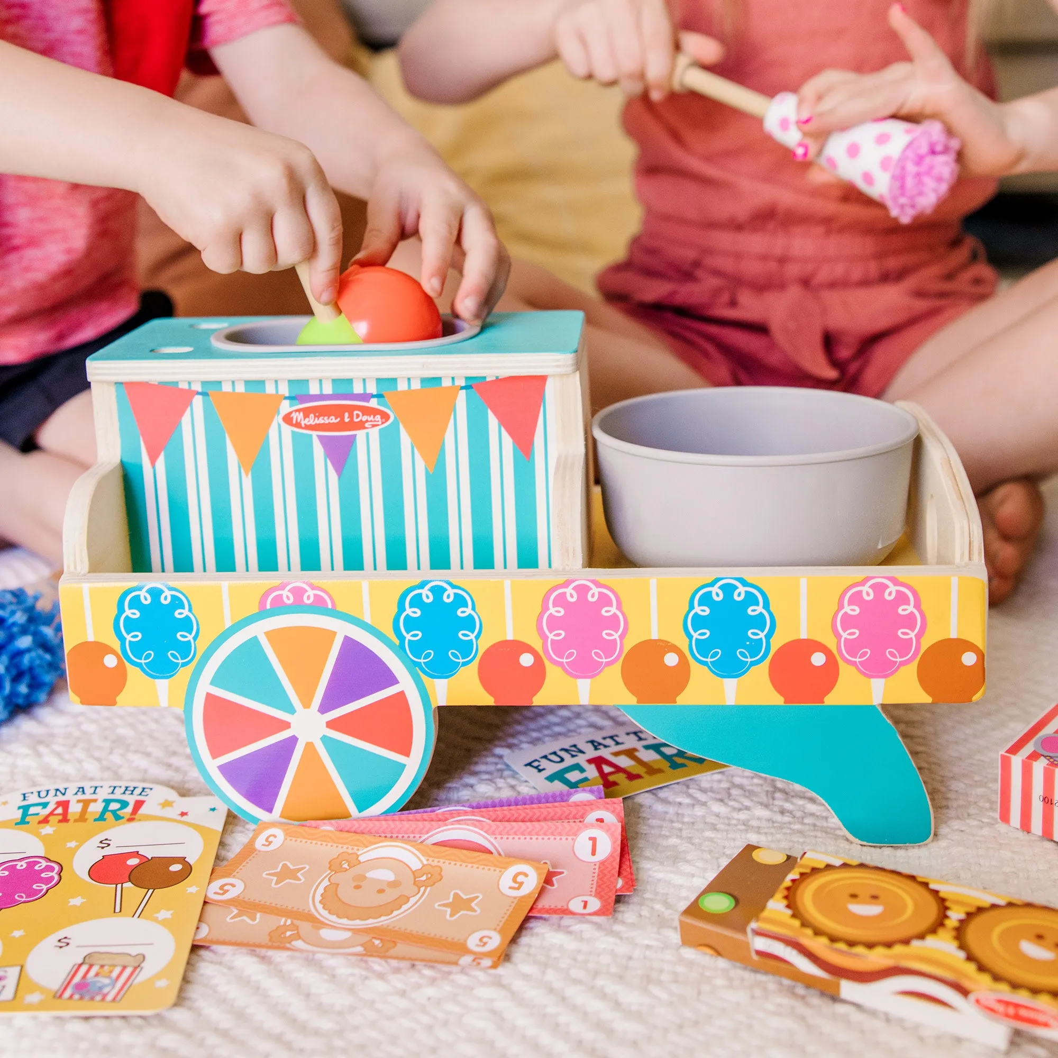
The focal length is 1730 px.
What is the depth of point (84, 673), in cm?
65.2
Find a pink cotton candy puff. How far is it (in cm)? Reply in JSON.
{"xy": [922, 171], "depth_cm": 80.8}
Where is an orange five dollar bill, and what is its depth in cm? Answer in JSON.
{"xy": [381, 886], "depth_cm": 61.4}
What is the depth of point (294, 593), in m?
0.638
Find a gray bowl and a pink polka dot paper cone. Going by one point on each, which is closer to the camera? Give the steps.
Gray bowl: pixel (753, 475), depth ≈ 63.3 cm
Pink polka dot paper cone: pixel (880, 157), depth ≈ 81.5 cm
Depths: 63.3 < 81.5
Closer: gray bowl
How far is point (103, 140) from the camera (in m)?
0.682
